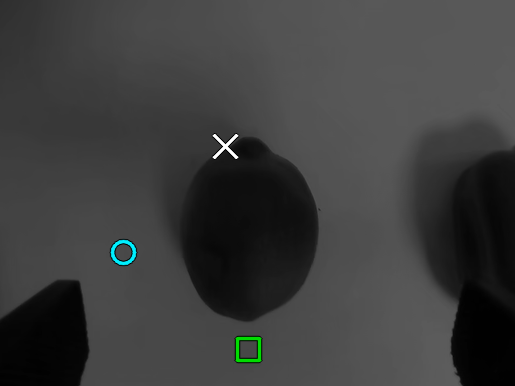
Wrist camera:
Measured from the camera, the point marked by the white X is 0.266 metres away.
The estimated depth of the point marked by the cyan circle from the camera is 0.270 metres.
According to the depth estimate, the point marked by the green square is 0.270 metres from the camera.
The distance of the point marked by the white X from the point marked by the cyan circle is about 0.079 metres.
